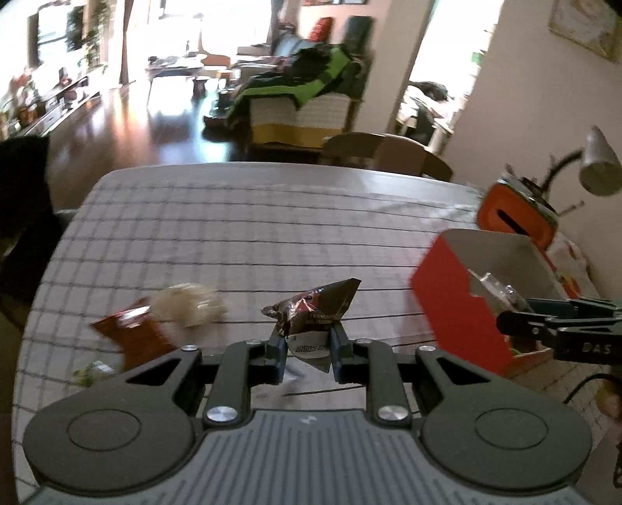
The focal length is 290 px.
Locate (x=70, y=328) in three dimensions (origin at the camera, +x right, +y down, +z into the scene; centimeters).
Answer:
(-30.7, 9.1, 27.4)

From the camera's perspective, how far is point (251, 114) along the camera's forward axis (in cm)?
174.5

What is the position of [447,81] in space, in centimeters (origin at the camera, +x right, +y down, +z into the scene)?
(169.5, -214.1, 276.6)

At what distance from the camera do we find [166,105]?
275.5 cm

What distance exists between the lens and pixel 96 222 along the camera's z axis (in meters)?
0.403

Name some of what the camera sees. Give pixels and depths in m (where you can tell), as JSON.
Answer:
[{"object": "desk lamp", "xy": [599, 163]}, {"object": "small green sweet", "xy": [89, 375], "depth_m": 0.232}, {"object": "red cardboard box", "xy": [459, 307], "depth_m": 0.334}, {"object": "red-brown packet", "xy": [132, 334], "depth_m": 0.245}, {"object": "pale packet", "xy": [191, 307], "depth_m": 0.290}, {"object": "crumpled dark brown snack wrapper", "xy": [311, 311], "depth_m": 0.140}]

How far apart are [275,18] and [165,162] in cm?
318.3

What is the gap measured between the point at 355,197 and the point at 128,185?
0.463m

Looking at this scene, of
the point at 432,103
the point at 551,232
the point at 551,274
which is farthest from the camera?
the point at 432,103

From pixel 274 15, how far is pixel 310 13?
799 mm

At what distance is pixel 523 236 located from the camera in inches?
17.29

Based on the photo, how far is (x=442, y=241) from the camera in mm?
368

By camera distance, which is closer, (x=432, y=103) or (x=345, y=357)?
(x=345, y=357)

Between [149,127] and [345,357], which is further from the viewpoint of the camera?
[149,127]

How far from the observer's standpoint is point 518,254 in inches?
18.53

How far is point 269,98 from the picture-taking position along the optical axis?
1640 millimetres

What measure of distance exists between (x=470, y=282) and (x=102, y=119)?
11.814ft

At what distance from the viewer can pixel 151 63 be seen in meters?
2.437
